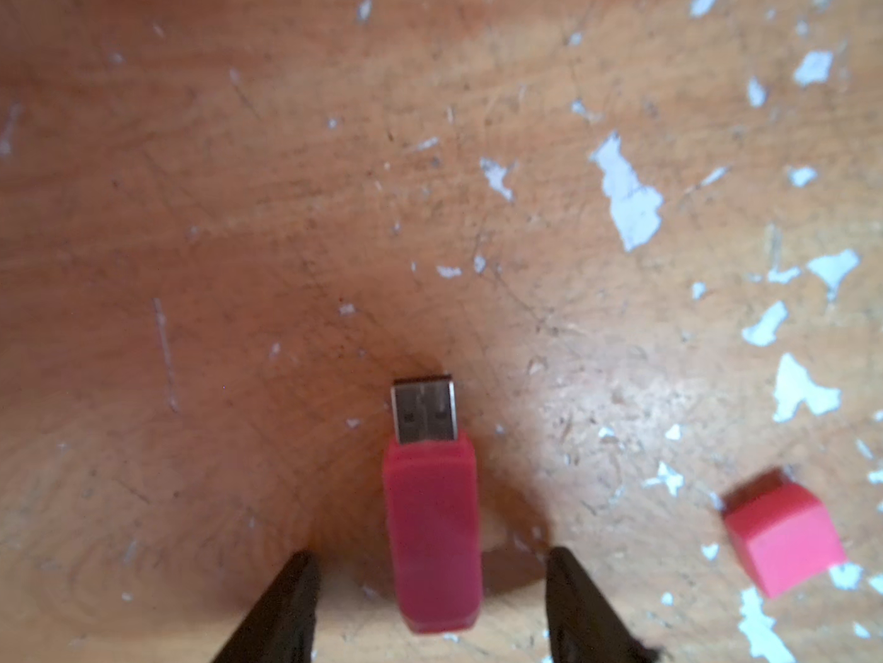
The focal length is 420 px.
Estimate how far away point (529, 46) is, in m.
0.072
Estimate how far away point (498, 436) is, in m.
0.089
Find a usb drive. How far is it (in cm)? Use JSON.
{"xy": [430, 486], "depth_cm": 8.0}
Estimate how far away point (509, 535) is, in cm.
9.5
